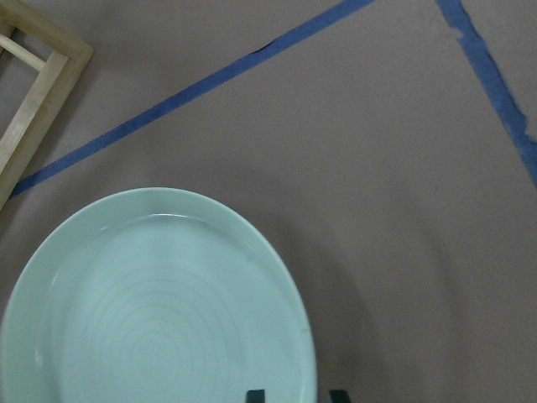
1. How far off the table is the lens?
0.199 metres
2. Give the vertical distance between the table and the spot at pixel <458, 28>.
0.000 metres
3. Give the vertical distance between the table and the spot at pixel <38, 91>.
0.015 metres
